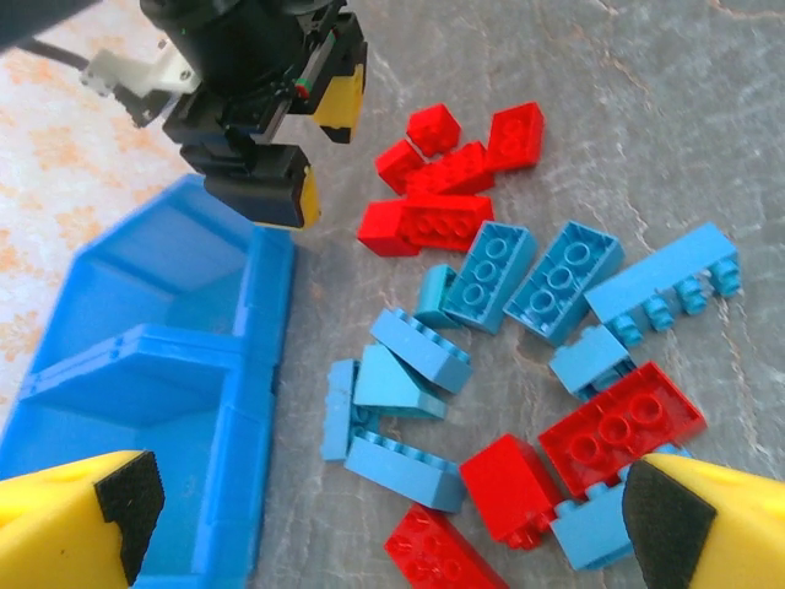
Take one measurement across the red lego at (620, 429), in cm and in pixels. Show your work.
True span ≈ 6.3 cm
Endpoints: (556, 470), (680, 392)
Span in the image = √((680 - 556)² + (470 - 392)²) = 146 px
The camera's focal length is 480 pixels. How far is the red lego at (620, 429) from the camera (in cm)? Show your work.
Distance from the camera = focal length × true span / span in the image = 480 × 6.3 / 146 = 20.7 cm
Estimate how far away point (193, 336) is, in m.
0.340
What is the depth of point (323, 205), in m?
0.467
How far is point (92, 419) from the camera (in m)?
0.455
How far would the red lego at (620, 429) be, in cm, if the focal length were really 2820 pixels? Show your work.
Distance from the camera = focal length × true span / span in the image = 2820 × 6.3 / 146 = 121.7 cm
